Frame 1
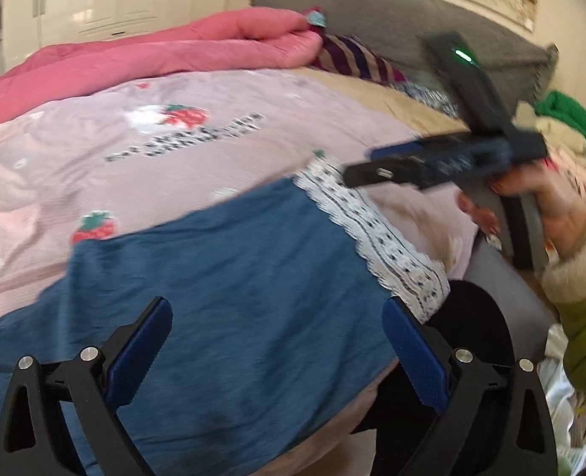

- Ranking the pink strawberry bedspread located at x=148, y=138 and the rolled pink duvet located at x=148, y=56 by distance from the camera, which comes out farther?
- The rolled pink duvet.
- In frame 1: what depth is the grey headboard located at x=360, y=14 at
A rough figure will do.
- ~106 cm.
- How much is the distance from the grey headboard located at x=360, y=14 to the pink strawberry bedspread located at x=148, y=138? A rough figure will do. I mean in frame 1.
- ~149 cm.
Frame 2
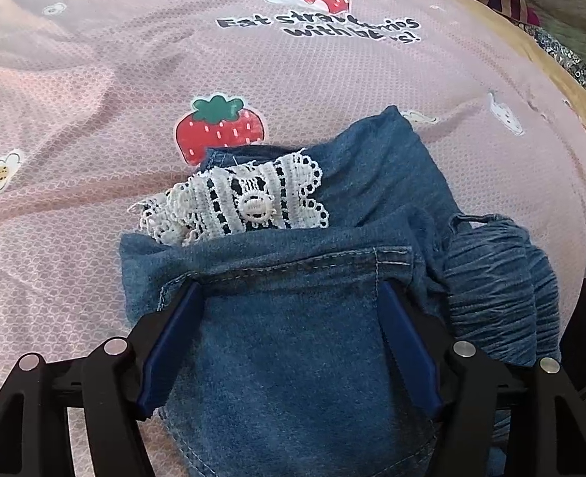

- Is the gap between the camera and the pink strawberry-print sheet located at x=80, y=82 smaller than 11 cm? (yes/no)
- No.
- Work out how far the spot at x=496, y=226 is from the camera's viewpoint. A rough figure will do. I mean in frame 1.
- ~17 cm.
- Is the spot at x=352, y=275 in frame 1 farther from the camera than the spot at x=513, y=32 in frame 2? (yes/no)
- No.
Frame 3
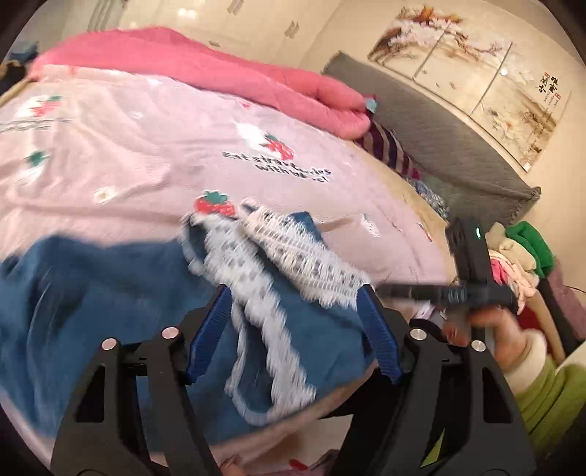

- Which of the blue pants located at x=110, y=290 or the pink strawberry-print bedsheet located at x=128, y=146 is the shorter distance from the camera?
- The blue pants.
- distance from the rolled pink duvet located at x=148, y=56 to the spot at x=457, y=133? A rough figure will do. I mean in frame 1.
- ~73 cm.
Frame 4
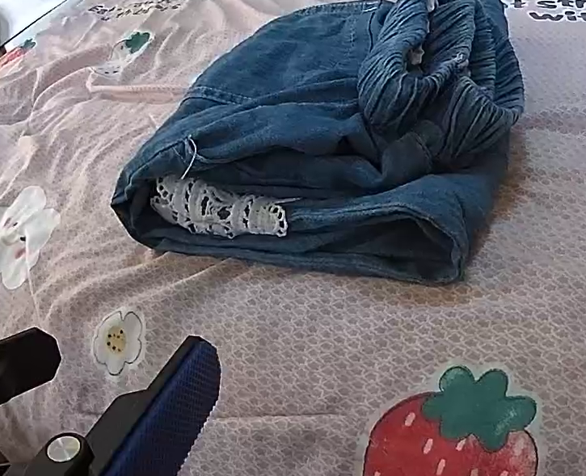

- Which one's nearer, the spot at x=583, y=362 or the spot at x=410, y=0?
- The spot at x=583, y=362.
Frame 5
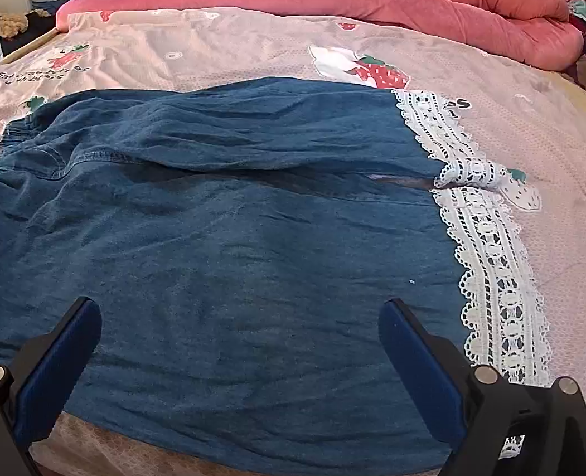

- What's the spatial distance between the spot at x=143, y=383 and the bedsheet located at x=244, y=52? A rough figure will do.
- ~49 cm.
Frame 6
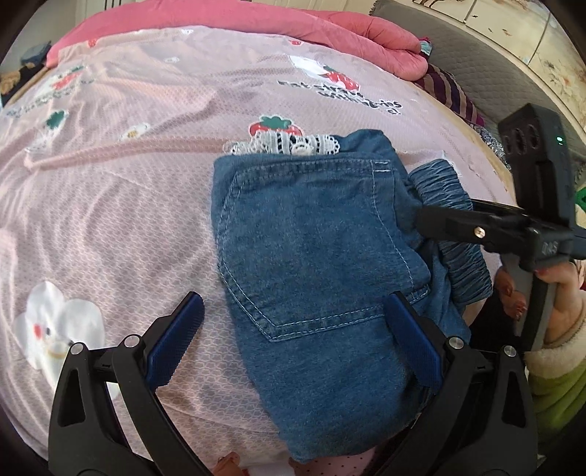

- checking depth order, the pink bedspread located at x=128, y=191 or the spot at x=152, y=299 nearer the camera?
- The spot at x=152, y=299.
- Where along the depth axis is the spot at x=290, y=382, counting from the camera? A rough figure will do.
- ~8 cm.
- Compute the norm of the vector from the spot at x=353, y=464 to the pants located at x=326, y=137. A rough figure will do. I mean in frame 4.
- ~12 cm.
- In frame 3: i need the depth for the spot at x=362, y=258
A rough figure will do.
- ~35 cm.
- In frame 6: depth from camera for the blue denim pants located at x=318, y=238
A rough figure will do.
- ~12 cm.
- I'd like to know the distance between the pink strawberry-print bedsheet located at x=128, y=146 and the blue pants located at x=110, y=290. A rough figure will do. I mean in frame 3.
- ~25 cm.
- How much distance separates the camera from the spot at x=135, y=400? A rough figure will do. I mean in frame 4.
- ~9 cm.
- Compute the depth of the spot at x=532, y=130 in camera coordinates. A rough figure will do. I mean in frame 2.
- ~28 cm.
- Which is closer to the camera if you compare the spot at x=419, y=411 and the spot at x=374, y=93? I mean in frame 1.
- The spot at x=419, y=411.
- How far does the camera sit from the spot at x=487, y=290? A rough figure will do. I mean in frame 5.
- ~19 cm.
